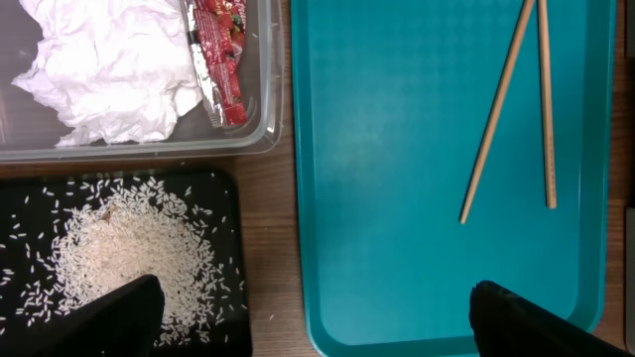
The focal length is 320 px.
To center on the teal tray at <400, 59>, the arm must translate right.
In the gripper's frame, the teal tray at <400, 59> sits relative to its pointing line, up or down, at 40 mm up.
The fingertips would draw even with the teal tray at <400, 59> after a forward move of 253 mm.
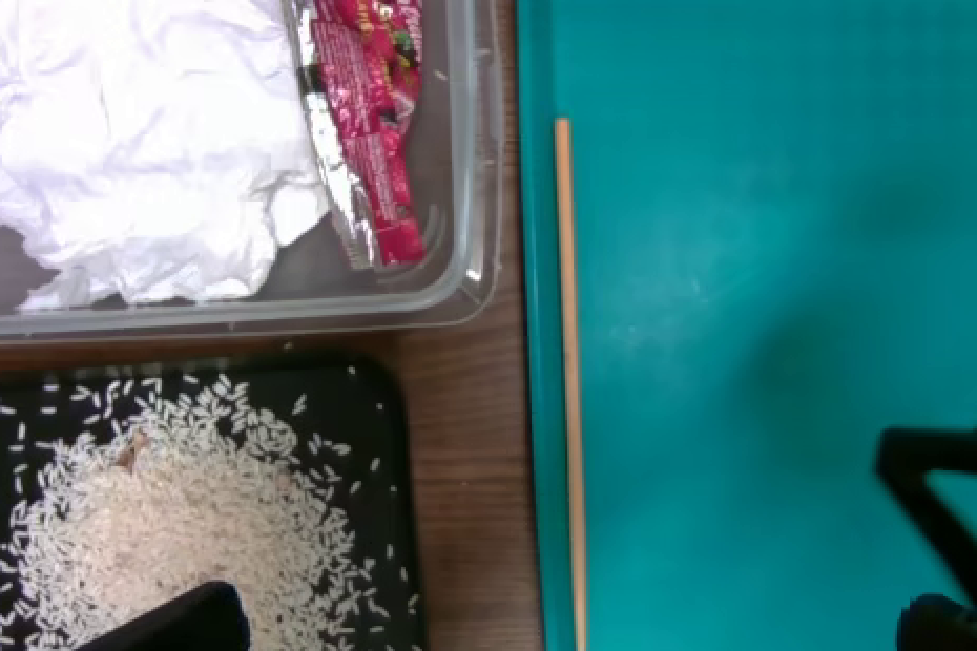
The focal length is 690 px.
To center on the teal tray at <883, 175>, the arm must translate right.
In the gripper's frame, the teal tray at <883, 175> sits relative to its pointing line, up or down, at 20 mm up.
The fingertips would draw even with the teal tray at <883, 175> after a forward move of 249 mm.
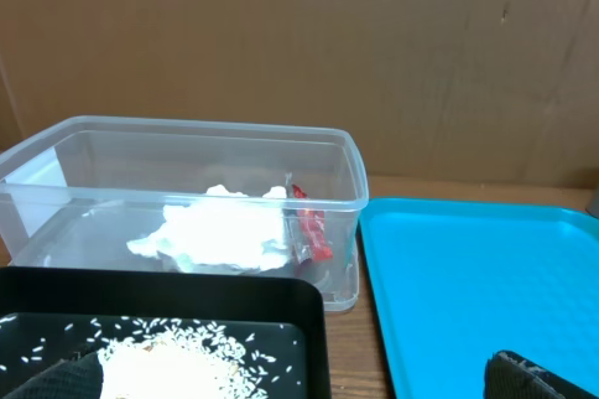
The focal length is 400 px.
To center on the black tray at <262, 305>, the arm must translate left.
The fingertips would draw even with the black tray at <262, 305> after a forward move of 192 mm.
